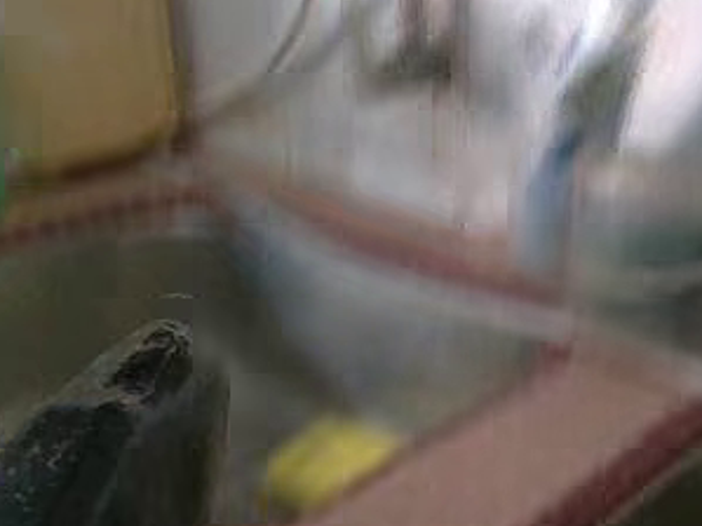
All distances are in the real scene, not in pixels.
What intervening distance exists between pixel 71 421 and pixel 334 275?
0.58m

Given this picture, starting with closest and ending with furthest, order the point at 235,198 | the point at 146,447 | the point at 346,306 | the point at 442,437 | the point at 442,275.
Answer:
the point at 146,447
the point at 442,437
the point at 442,275
the point at 346,306
the point at 235,198

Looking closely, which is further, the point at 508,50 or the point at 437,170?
the point at 437,170

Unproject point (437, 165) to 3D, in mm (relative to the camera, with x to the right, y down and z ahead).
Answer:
(64, -70, 683)

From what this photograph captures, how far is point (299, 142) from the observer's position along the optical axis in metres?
0.79

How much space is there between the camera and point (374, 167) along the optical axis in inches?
28.75

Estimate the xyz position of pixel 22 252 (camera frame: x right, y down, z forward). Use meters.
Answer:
(-0.235, -0.007, 0.698)

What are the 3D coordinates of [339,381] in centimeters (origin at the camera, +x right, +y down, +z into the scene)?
(-0.8, 8.7, 68.7)

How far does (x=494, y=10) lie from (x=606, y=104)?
13.9 cm

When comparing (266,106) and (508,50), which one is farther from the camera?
(266,106)

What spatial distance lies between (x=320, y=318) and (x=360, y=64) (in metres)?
0.18

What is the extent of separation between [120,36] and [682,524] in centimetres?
59.4

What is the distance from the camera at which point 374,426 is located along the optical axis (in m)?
0.67

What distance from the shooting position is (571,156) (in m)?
0.50

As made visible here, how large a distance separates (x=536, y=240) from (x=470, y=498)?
21.2 centimetres

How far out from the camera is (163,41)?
832 mm

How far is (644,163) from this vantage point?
486 mm

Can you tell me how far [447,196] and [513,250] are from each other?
0.12m

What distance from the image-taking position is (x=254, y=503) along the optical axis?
0.64 meters

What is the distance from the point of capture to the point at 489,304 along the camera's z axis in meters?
0.55

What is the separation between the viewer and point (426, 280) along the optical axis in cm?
59.2

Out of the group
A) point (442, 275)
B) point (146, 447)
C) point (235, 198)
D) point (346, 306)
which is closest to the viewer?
point (146, 447)

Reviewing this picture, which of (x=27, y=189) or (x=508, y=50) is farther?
(x=27, y=189)
